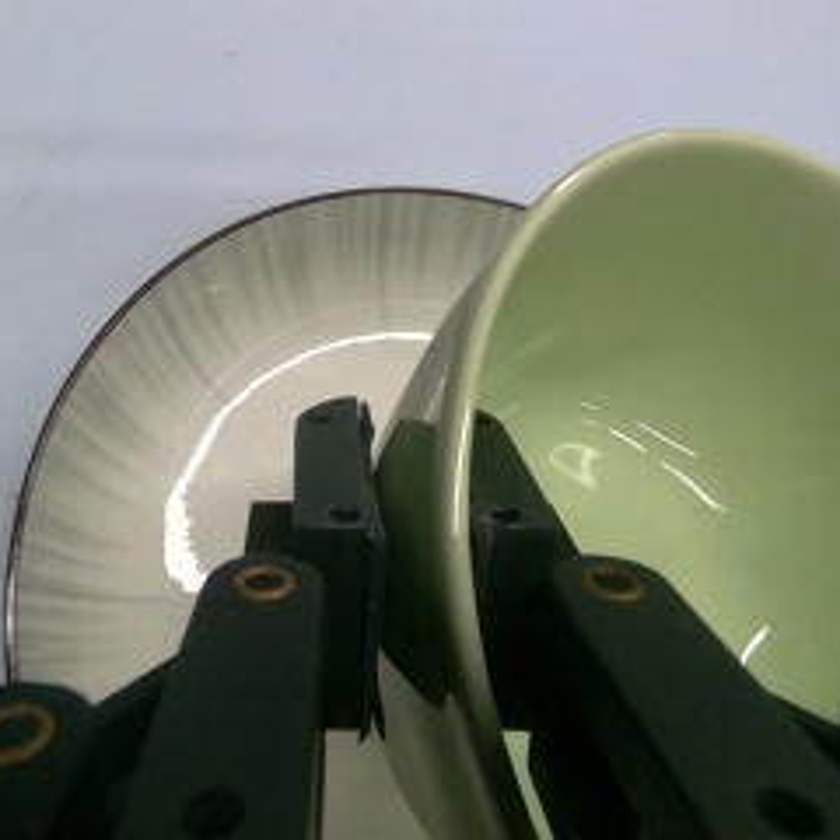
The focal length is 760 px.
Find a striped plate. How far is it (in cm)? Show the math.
Pixel: (222, 369)
Edge pixels: (8, 632), (411, 189)
Span in pixels = √((411 − 8)² + (632 − 189)²) = 599 px
True span ≈ 12.6 cm
Distance = focal length × true span / span in pixels = 760 × 12.6 / 599 = 16.0 cm
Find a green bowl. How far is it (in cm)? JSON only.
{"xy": [729, 435], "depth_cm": 14.2}
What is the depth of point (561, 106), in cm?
24.6
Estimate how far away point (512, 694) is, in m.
0.075
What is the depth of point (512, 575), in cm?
7.4
